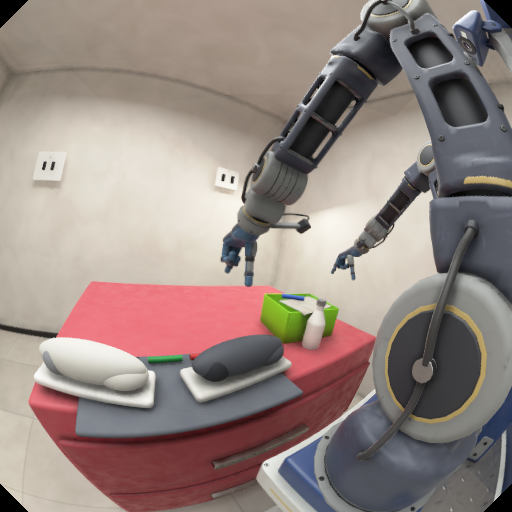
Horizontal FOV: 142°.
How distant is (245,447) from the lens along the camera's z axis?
378 millimetres

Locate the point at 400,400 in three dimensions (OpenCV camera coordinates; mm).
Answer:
(96, 96, 89)

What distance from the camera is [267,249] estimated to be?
2.187m

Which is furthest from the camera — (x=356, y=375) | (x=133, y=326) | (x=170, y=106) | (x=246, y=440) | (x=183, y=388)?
(x=170, y=106)

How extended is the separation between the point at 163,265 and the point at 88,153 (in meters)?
1.185

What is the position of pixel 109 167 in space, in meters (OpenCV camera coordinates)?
(-1.174, -0.709, 1.256)

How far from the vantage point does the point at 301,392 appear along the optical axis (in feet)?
1.195

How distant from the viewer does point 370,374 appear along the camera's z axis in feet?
3.940

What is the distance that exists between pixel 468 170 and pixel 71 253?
1982mm

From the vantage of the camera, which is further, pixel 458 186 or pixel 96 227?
pixel 96 227

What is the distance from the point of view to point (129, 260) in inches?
58.60

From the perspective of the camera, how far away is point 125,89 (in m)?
1.123

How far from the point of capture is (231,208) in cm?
189.2

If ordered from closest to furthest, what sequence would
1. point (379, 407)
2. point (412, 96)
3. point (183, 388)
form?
point (379, 407), point (183, 388), point (412, 96)

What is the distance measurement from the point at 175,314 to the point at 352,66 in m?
0.792

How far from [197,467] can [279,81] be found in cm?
228.7

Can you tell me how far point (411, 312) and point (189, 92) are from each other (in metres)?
2.170

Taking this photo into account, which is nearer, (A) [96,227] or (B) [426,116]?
(B) [426,116]

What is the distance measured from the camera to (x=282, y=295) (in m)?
0.713

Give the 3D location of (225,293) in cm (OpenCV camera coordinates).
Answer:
(-15.4, 18.9, 102.3)

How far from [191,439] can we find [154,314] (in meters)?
0.445

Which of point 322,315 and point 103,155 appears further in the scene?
point 103,155

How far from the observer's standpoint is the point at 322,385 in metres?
0.519
